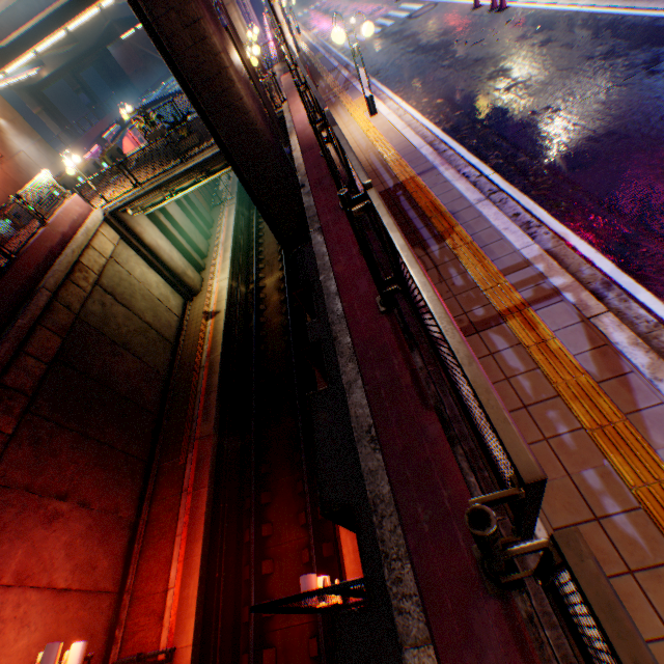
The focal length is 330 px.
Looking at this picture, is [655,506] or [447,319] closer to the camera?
[447,319]

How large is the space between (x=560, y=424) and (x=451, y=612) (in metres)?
2.04

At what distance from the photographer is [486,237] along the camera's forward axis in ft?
16.2

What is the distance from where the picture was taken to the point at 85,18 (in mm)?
19109

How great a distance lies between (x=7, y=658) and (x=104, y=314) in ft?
33.5

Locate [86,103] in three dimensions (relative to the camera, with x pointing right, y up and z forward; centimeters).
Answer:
(-4155, 3874, 5622)

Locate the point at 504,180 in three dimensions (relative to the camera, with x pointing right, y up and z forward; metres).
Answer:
(3.07, 2.70, 5.90)

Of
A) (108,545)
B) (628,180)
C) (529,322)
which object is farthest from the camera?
(108,545)

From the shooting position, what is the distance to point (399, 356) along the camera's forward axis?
3.02 m

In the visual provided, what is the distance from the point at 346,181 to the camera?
305 inches

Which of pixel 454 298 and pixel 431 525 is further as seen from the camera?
pixel 454 298

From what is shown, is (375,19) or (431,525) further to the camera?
(375,19)

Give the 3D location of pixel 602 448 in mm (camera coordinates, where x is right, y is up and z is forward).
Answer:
(2325, -1004, 2855)

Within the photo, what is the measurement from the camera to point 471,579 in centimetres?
190

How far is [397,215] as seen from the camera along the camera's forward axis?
6.15 m

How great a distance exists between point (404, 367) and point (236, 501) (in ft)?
37.6

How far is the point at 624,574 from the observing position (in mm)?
2373

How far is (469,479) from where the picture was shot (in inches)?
121

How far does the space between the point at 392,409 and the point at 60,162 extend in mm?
34130

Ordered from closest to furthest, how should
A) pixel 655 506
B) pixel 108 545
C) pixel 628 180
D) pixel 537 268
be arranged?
pixel 655 506
pixel 537 268
pixel 628 180
pixel 108 545

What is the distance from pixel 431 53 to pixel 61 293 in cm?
1573

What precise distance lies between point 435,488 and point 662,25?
10835 mm

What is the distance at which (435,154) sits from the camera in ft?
22.9
